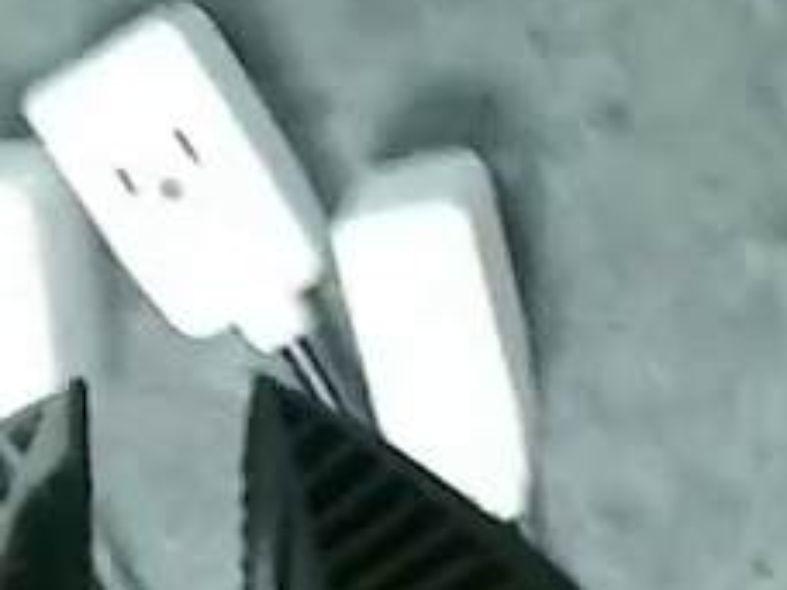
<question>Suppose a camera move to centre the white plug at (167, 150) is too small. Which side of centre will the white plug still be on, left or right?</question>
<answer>Left</answer>
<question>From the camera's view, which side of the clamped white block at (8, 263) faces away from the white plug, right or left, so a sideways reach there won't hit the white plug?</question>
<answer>Left</answer>
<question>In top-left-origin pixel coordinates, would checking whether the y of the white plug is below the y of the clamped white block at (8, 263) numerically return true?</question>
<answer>Yes</answer>
